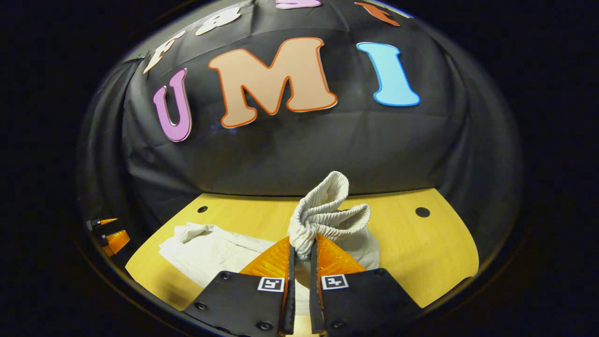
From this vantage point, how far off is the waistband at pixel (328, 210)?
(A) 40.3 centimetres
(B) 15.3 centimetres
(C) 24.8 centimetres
(B) 15.3 centimetres
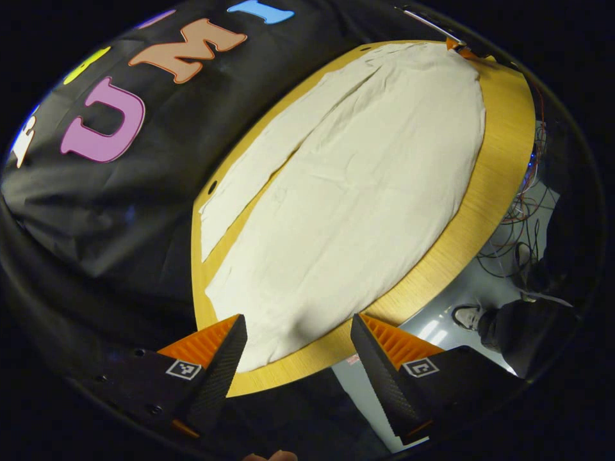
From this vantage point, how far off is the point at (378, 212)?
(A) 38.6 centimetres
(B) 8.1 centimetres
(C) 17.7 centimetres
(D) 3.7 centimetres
(C) 17.7 centimetres
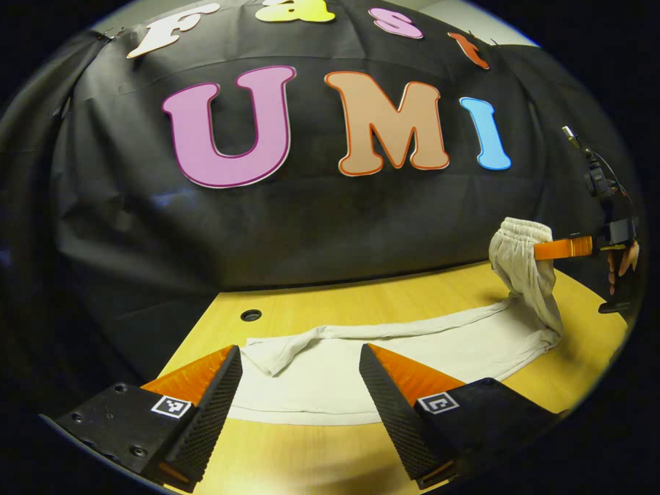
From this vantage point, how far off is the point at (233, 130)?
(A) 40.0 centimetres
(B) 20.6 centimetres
(A) 40.0 centimetres
